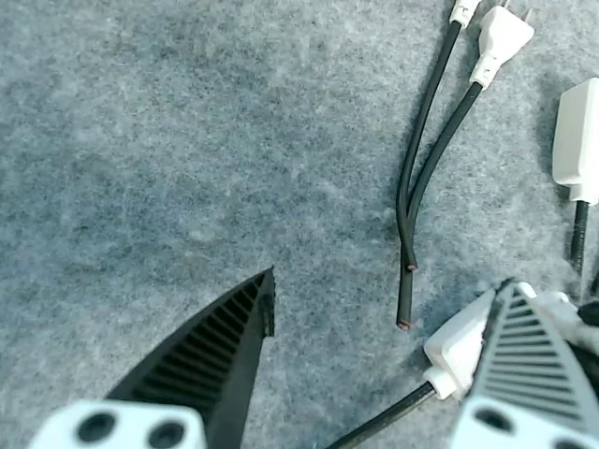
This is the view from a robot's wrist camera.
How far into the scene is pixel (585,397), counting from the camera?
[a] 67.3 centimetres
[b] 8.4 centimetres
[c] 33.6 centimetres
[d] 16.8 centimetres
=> [b] 8.4 centimetres
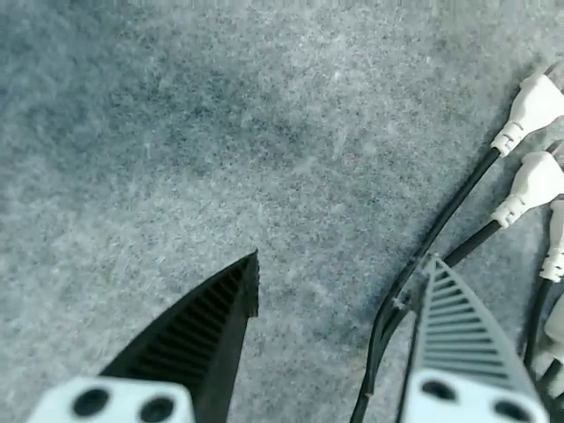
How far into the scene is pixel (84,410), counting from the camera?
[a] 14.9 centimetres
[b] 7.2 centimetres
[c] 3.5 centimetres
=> [b] 7.2 centimetres
